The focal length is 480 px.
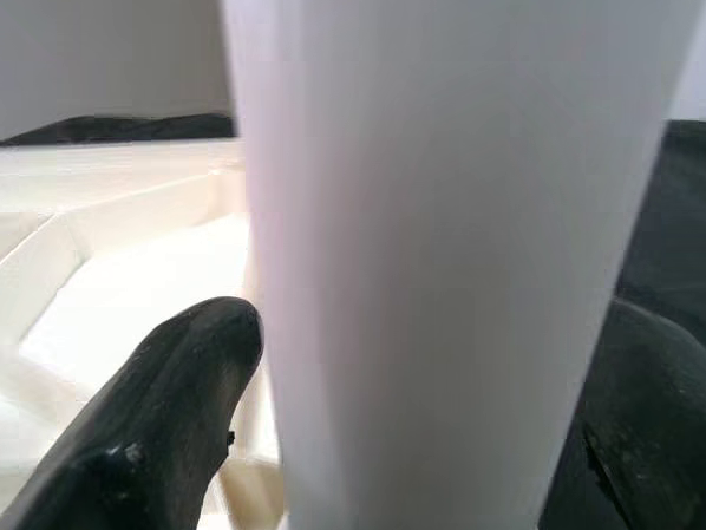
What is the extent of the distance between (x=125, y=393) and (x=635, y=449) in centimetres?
7.0

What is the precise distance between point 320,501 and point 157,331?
3.6cm

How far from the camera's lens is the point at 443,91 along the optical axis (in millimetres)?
44

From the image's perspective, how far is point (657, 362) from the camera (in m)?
0.067

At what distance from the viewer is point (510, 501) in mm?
69

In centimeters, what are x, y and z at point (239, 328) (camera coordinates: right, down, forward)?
(-2.0, 1.1, 8.5)

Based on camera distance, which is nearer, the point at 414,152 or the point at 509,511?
the point at 414,152

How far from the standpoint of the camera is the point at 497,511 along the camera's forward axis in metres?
0.067

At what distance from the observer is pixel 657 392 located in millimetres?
66

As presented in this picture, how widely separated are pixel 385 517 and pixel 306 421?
0.016 meters

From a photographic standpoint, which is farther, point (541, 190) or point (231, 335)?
point (231, 335)

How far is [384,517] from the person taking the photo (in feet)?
0.209

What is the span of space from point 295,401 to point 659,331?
5.5 centimetres

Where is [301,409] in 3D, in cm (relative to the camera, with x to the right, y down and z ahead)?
(-0.7, 2.0, 6.7)

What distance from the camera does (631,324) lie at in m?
0.073

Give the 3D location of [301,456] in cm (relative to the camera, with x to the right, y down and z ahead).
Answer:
(-0.8, 2.8, 7.1)

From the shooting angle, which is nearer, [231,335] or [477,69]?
[477,69]

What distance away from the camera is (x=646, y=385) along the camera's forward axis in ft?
0.220

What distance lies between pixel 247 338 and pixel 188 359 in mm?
17

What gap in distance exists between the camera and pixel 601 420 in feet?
0.237
